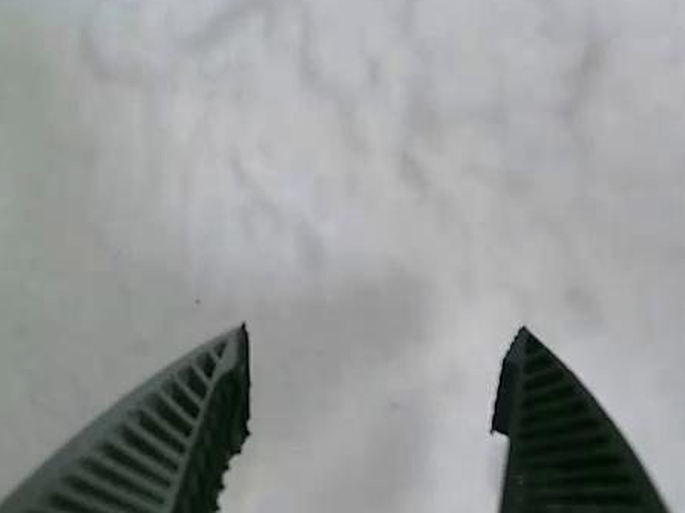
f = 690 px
> How far away from the viewer does the point at (287, 23) sit? Report lengths in metres.
0.157 metres from the camera.
> What is the true 3D distance from the point at (656, 40) to the point at (137, 291)? Report lengths in metres.
My estimate is 0.124 metres.
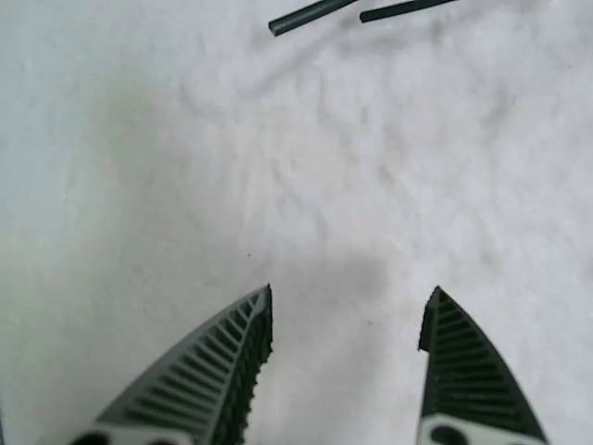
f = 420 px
> How far away from the viewer does the point at (41, 74) sit? Report lengths in metres.
0.180 metres from the camera.
> What is the true 3D distance from the point at (489, 34) to the point at (577, 228)? Report lengths in metres.
My estimate is 0.070 metres.
